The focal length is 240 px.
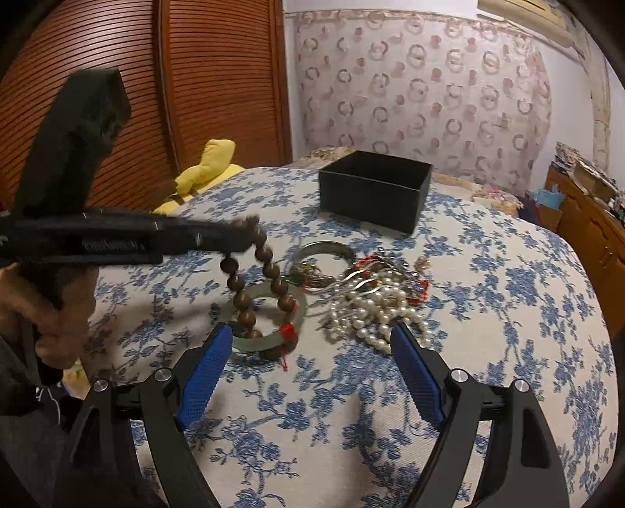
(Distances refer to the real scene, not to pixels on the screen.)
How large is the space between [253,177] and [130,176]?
578 millimetres

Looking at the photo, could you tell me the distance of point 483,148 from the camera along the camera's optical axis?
1456 millimetres

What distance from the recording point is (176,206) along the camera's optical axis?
57.3 cm

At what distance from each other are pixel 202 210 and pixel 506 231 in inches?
18.70

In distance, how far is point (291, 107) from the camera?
199.9 cm

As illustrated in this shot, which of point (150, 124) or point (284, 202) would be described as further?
point (150, 124)

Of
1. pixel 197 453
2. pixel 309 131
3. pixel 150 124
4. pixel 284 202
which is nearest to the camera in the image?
pixel 197 453

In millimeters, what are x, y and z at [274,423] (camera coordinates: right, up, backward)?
(-23, -98, -124)

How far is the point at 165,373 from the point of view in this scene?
67mm

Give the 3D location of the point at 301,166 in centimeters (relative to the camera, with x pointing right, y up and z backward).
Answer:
(-5.3, 52.9, -124.3)

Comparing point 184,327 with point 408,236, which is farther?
point 408,236

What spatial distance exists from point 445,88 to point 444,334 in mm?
2109

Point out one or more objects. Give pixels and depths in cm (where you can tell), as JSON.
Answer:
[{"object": "pale jade bangle", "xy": [302, 313]}, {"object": "louvred wooden door", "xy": [175, 98], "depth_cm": 64.0}, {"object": "blue floral cloth", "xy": [507, 293], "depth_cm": 18.3}, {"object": "open black box", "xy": [374, 188], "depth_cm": 25.6}, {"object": "yellow plush toy", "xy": [207, 168], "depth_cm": 63.0}]

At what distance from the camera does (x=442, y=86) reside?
1.325 m

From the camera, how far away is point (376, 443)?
10.9 cm

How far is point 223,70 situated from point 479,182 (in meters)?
2.067

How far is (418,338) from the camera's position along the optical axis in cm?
16.4

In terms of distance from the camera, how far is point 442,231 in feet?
0.889
